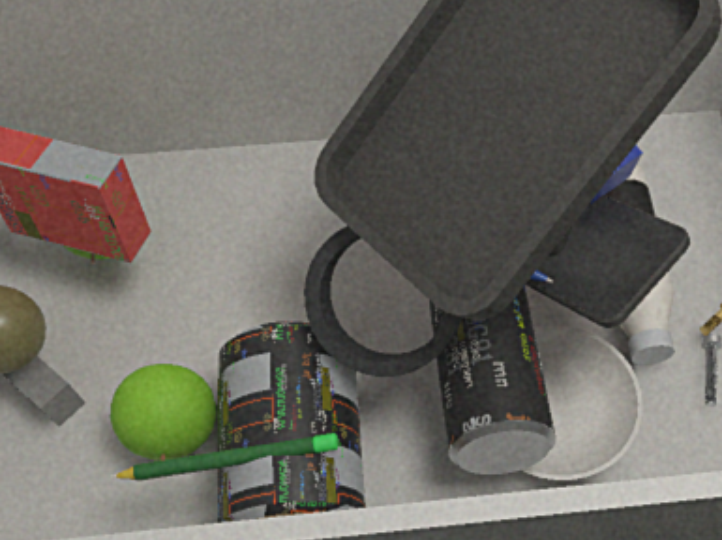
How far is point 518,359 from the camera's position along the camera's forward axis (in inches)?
21.54

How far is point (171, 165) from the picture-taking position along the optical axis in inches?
29.83

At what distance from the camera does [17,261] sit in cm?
72.0

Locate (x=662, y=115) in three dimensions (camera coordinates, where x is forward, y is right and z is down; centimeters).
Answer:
(75.0, 25.0, -12.8)

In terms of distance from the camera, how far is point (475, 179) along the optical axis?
1.664ft

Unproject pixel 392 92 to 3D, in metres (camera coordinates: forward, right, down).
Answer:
(0.537, 0.020, -0.100)

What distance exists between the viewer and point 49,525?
608 millimetres

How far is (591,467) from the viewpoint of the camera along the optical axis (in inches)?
22.75

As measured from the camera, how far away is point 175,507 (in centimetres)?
60.8

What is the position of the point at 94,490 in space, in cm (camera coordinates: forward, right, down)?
(61.9, -17.5, 14.7)

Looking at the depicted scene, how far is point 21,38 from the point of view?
662mm

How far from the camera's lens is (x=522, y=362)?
546 mm
